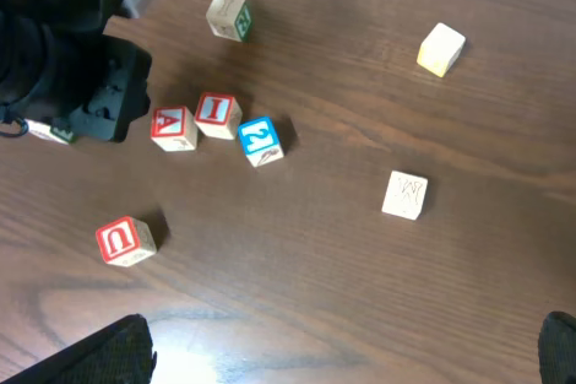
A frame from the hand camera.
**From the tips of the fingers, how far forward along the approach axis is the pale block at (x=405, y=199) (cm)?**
22.3 centimetres.

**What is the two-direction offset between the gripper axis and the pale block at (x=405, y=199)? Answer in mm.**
Right 52 millimetres / down 64 millimetres.

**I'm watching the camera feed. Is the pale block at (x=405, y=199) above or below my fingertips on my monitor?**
Above.

